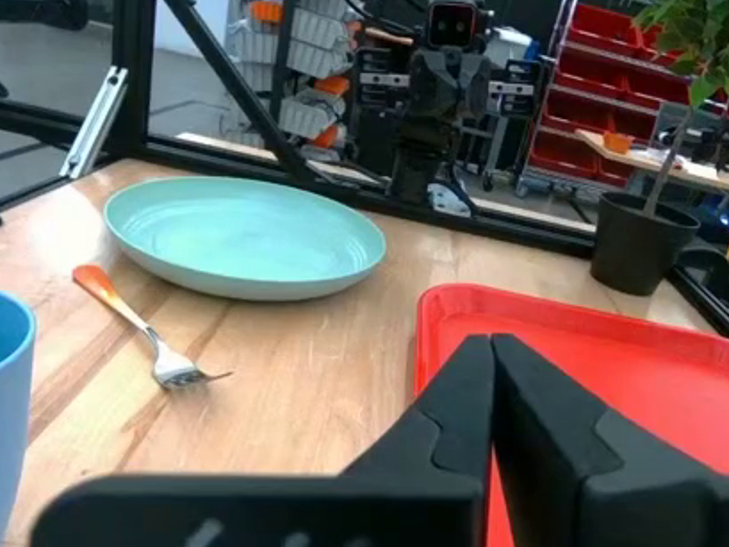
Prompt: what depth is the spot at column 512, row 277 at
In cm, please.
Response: 62.0 cm

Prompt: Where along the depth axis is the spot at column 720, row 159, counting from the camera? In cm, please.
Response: 253.4 cm

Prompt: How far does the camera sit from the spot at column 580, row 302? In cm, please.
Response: 58.8 cm

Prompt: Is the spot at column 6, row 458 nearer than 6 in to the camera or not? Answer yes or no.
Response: no

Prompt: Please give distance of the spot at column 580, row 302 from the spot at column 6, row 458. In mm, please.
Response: 513 mm

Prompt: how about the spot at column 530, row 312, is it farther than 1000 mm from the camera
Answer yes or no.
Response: no

